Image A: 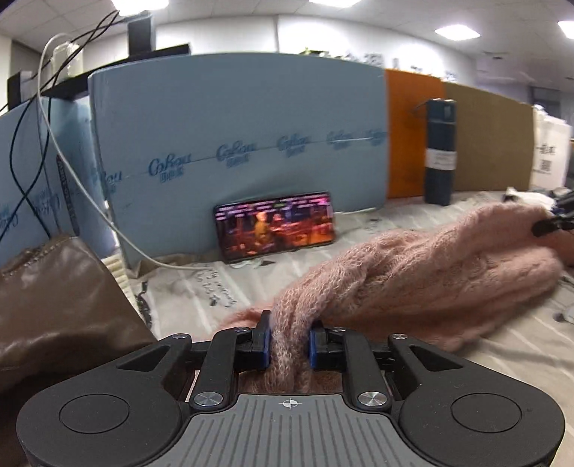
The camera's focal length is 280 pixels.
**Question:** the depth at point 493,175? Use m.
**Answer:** 0.61 m.

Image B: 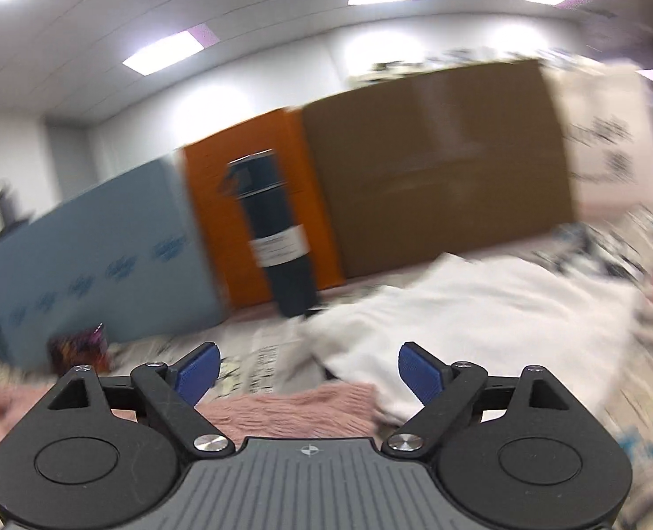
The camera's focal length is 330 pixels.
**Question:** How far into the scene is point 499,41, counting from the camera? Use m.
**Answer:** 3.22 m.

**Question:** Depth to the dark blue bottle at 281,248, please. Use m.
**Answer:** 0.42 m.

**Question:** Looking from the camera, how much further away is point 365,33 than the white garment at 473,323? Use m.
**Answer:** 3.07 m.

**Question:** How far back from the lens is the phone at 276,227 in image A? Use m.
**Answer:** 0.37 m.

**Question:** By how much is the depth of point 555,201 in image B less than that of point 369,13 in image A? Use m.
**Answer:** 2.68 m.

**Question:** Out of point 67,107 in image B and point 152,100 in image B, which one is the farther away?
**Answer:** Point 152,100 in image B.

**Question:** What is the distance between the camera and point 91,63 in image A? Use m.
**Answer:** 2.56 m.

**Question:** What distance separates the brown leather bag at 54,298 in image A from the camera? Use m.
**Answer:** 0.16 m.

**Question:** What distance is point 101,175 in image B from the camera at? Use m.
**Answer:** 3.55 m.

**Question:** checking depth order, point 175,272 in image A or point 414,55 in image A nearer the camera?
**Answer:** Point 175,272 in image A.

